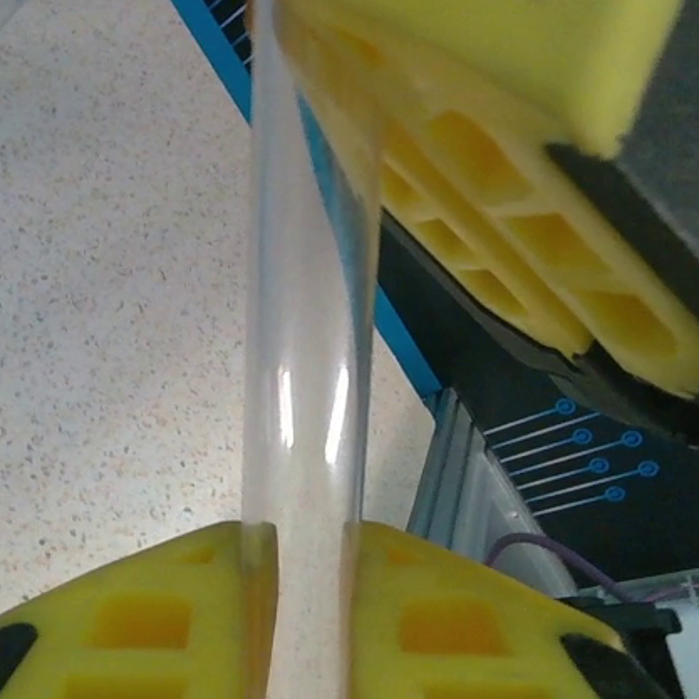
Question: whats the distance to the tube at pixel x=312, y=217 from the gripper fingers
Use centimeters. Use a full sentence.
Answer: The gap between the jaw tips and the tube at pixel x=312, y=217 is about 5.1 centimeters.

